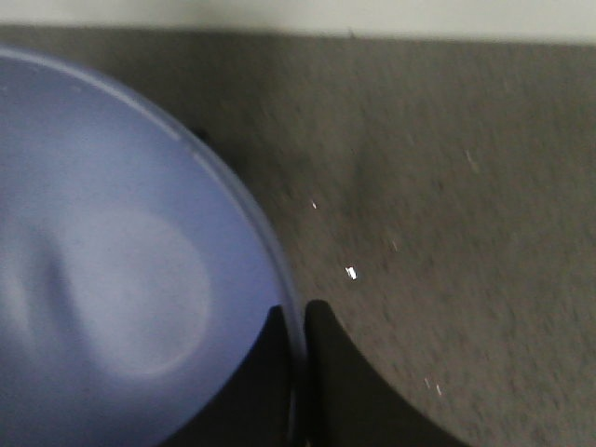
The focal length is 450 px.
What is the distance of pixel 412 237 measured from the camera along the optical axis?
1.078ft

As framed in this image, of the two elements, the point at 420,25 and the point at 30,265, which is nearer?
the point at 30,265

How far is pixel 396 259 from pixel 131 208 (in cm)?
21.7

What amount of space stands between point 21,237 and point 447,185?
279 millimetres

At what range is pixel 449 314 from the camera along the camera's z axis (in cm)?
30.8

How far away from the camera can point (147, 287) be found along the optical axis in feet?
0.493

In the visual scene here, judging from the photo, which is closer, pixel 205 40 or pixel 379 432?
pixel 379 432

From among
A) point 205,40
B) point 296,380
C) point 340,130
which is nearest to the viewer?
point 296,380

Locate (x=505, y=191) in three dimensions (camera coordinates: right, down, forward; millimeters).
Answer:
(149, -16, 336)

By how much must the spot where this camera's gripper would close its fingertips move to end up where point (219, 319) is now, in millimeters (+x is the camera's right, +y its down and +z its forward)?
(-27, 2, 29)

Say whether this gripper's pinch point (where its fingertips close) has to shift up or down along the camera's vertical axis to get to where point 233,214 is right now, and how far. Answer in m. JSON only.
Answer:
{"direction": "up", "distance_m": 0.032}

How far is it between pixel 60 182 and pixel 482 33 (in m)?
0.363

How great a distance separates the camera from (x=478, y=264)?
0.319 m

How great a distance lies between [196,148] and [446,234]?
230mm

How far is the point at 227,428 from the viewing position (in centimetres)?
6.5

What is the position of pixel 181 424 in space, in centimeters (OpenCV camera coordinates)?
(-3.8, 6.7, 14.6)

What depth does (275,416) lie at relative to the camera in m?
0.068

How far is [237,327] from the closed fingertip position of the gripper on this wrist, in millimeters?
33

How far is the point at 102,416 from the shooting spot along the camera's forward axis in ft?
0.494

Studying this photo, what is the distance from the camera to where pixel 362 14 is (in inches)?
15.10

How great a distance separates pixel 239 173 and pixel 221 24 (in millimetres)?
150

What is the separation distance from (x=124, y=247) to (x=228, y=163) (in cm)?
21.8

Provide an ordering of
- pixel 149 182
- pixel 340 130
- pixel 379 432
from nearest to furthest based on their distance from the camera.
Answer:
pixel 379 432, pixel 149 182, pixel 340 130

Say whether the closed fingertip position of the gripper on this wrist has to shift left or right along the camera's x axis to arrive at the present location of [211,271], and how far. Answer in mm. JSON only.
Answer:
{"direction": "left", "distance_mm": 29}

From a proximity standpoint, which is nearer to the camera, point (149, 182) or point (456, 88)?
point (149, 182)

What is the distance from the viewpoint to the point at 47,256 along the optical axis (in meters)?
0.151

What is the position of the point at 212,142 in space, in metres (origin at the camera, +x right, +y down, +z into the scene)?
(-0.072, -0.057, 0.368)
